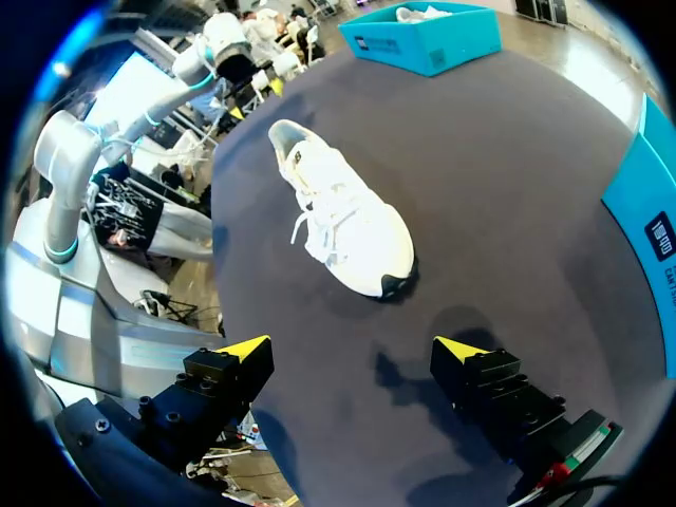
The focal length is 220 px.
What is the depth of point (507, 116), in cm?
24.5
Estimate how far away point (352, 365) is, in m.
0.25
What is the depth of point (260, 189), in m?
0.44
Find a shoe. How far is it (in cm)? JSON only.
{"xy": [343, 211], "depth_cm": 22.3}
